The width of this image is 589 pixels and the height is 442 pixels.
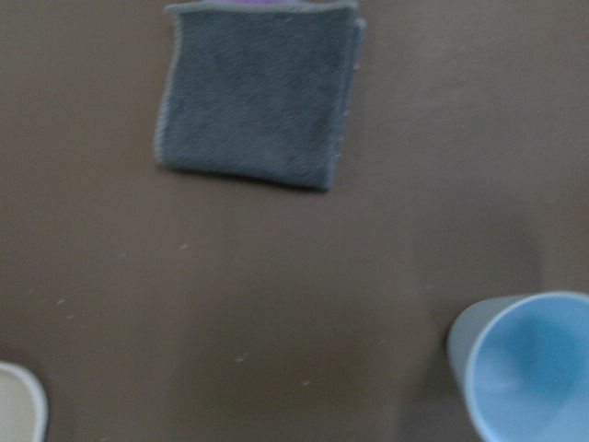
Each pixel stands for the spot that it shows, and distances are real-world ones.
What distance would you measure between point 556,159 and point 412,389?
6.65 inches

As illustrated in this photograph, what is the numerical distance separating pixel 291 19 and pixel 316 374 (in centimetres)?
23.0

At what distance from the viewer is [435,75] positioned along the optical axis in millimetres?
274

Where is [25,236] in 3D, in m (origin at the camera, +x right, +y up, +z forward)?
(-0.182, -0.011, 0.286)

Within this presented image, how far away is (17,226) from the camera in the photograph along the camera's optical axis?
0.287 m

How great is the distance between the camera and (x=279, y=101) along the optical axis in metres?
0.274

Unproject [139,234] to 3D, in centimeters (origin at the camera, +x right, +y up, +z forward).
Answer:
(-10.3, -1.0, 28.0)

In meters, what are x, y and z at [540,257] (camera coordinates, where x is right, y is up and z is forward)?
(0.152, -0.023, 0.264)

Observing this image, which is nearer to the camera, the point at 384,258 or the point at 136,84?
the point at 384,258

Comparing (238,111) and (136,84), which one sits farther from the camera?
(136,84)

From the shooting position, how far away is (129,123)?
0.291 metres

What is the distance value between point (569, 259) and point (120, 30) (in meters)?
0.333

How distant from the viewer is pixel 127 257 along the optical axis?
279 millimetres

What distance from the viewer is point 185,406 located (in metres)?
0.269

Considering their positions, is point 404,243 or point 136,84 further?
point 136,84

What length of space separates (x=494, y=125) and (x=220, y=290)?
0.204 metres

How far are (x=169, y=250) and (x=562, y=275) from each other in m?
0.248

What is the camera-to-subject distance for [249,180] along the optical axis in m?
0.279

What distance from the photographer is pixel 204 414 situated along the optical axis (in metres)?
0.268

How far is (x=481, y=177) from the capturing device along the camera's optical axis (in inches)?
10.60

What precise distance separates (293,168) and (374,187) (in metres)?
0.053
